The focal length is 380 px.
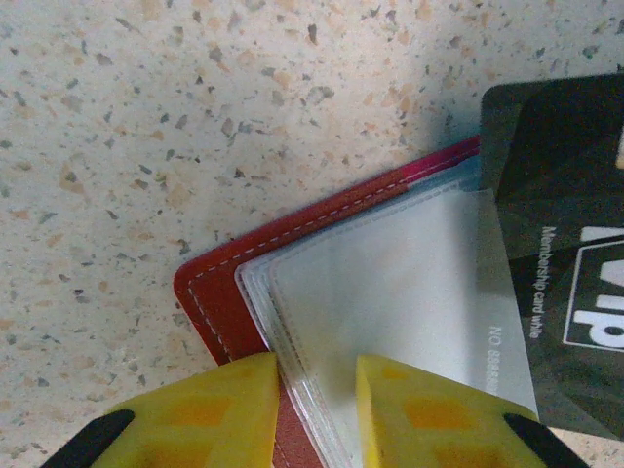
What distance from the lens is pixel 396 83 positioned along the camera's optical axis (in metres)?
0.085

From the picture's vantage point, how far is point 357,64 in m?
0.082

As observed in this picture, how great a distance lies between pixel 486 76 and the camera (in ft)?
0.293

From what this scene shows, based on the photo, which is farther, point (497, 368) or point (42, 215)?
point (497, 368)

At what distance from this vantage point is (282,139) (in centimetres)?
8.2

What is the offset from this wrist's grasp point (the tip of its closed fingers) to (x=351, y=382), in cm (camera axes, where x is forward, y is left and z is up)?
(0.2, -0.9, -0.3)

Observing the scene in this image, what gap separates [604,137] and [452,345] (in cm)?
5.8

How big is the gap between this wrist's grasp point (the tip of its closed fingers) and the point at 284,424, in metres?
0.019

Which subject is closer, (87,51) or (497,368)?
(87,51)

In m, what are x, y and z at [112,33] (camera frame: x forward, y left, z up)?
(0.069, 0.037, 0.037)

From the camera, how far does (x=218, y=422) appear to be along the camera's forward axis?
6.4cm

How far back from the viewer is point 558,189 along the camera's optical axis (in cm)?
7.3

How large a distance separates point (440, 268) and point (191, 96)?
67 millimetres

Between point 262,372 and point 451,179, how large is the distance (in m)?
0.060

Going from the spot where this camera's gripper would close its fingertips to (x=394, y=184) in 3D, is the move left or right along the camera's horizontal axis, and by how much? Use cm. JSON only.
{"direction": "right", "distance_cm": 1.8}

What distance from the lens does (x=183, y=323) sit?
0.291ft

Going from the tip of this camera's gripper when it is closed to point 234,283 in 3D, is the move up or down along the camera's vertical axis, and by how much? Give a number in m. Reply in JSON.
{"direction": "up", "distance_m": 0.023}

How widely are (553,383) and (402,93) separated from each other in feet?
0.260

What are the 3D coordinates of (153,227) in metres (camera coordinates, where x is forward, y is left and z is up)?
(0.081, 0.034, 0.001)

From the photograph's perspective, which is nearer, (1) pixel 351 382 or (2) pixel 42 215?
(2) pixel 42 215

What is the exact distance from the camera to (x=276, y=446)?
0.101 metres

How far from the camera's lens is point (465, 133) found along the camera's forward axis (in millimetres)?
92

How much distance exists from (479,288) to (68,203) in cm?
9.2

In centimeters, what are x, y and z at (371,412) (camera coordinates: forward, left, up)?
(6.7, -1.1, -3.2)

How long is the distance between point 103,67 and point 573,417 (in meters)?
0.132
